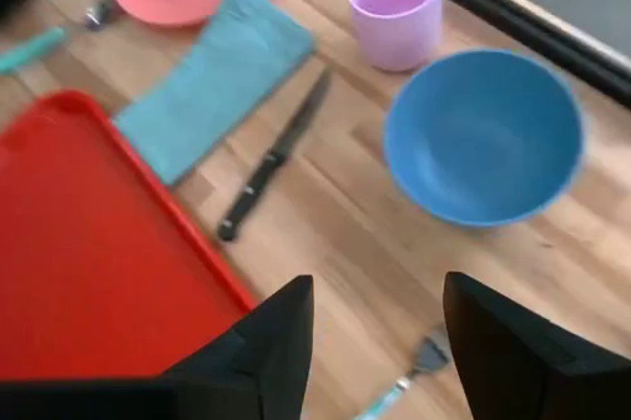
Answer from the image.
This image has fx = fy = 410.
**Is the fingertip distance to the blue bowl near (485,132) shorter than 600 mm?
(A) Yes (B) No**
A

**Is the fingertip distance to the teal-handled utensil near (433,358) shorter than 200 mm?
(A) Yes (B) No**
B

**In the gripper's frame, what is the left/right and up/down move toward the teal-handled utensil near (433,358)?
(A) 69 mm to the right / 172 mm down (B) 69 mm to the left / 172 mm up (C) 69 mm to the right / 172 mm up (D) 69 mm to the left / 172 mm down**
A

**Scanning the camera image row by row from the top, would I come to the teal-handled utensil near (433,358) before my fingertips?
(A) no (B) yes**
A

